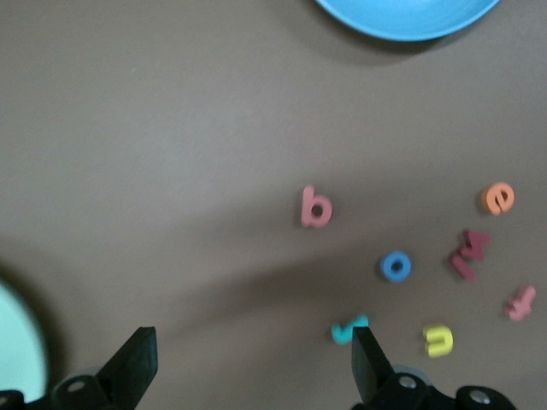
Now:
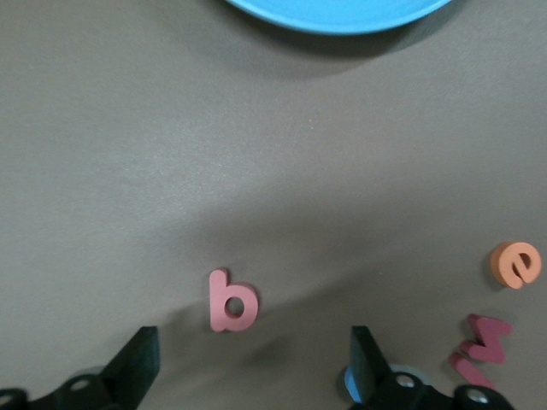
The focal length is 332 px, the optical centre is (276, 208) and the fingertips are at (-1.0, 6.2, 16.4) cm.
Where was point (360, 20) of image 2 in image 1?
[412, 29]
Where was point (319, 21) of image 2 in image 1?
[383, 29]
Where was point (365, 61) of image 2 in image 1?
[410, 56]
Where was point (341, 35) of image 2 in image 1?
[398, 40]
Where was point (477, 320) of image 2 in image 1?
[468, 233]
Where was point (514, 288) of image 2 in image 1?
[495, 214]
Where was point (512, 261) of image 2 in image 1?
[495, 196]
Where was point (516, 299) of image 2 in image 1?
[496, 222]
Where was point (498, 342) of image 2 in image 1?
[481, 247]
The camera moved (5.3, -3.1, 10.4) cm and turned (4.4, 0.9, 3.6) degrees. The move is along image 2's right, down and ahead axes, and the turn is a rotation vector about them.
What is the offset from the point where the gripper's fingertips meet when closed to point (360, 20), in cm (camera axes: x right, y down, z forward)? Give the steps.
In image 1: (412, 29)
Lens distortion: small
Corrected for the turn = (412, 29) rotated by (-4.4, -0.9, -3.6) degrees = (391, 54)
Parallax in y = 54 − 20 = 34 px
Pixels from centre = 54 − 208 = -154 px
Depth = (focal length × move down − pixels from centre × move ahead) / parallax = (332 × (-3.1) − (-154) × 10.4) / 34 = (-1029.2 − (-1601.6)) / 34 = 572.4 / 34 = 16.8 cm
Right of the camera ≈ 4.3 cm
Down from the camera ≈ -9.7 cm
From the fingertips = (right, down, depth) − fingertips = (4.3, -9.7, 16.8) − (-1.0, 6.2, 16.4) = (5.3, -15.9, 0.4) cm
Between the fingers? no
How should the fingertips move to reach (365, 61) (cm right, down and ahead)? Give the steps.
In image 1: (410, 56)
Lens distortion: small, but the point shifts too little to triangulate reliably
Depth ≈ 18.7 cm
Right of the camera = (x − centre x) × depth / focal length = (365 − 276) × 18.7 / 332 = 5.0 cm
Down from the camera = (y − centre y) × depth / focal length = (61 − 208) × 18.7 / 332 = -8.3 cm
From the fingertips = (right, down, depth) − fingertips = (5.0, -8.3, 18.7) − (-1.0, 6.2, 16.4) = (6.0, -14.5, 2.3) cm
Between the fingers? no
